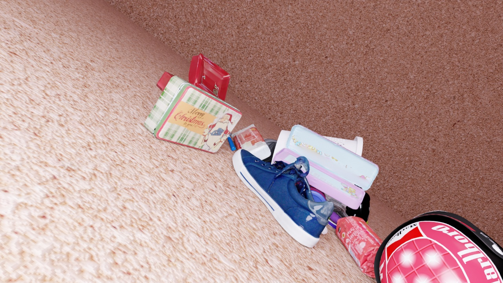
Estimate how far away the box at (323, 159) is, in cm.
79.5
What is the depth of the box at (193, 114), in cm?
71.8
